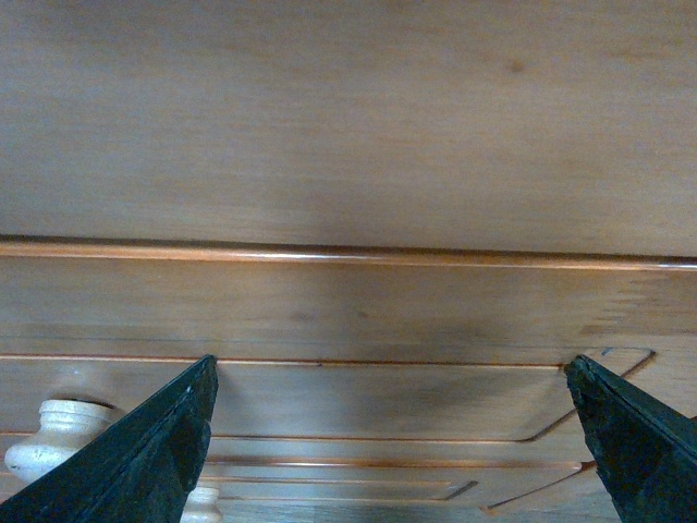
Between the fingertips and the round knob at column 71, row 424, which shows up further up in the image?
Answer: The fingertips.
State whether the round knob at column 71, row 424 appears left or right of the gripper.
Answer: Left.
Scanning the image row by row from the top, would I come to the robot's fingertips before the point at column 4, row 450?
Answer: Yes.
